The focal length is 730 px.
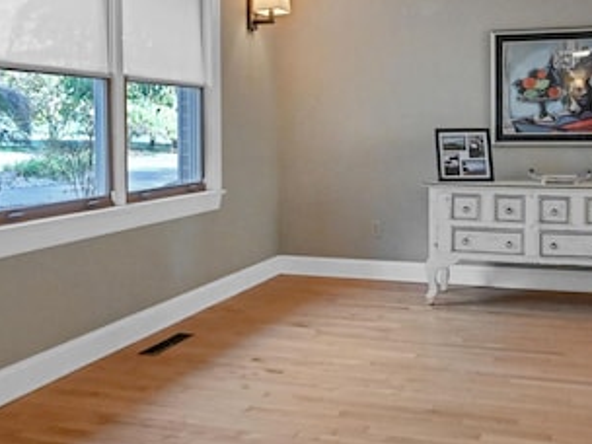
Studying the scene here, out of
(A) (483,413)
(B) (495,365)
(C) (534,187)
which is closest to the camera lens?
(A) (483,413)

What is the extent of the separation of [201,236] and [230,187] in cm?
48

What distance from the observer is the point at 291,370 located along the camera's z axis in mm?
3607

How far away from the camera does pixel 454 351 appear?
12.6 ft

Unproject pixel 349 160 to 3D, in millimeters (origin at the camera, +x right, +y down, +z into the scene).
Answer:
(413, -474, 5581)

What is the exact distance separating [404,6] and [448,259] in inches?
75.0

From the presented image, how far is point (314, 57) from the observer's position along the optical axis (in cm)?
558

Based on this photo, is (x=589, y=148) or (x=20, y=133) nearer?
(x=20, y=133)

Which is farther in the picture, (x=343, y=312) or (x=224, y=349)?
(x=343, y=312)

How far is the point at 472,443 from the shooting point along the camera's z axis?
9.03 ft

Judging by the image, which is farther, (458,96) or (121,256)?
(458,96)

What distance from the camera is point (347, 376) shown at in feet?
11.5

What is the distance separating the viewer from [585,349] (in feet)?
12.6

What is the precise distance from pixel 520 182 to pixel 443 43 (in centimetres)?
120

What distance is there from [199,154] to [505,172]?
2.16 metres

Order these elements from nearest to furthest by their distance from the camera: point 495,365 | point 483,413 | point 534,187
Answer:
point 483,413 → point 495,365 → point 534,187

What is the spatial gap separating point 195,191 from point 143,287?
802 mm

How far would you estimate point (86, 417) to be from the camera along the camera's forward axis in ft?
10.2

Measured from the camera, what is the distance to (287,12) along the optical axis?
518 cm

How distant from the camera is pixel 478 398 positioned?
319cm

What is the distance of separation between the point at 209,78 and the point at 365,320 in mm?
1822

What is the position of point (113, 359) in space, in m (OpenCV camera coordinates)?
(-0.90, 0.67, 3.83)

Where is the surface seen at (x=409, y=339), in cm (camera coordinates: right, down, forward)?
(63, 63, 407)
